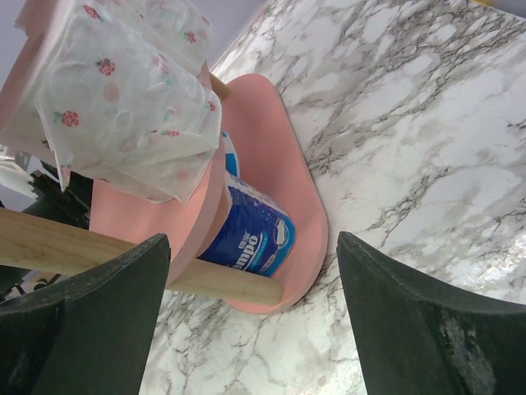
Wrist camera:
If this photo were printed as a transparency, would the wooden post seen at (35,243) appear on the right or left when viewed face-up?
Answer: left
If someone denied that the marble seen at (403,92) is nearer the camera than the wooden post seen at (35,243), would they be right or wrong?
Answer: right
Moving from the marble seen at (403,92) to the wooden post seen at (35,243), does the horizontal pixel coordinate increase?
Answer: no
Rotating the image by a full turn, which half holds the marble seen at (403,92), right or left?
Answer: right
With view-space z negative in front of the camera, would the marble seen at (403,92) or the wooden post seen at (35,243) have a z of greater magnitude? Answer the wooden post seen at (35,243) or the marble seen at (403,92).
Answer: the marble
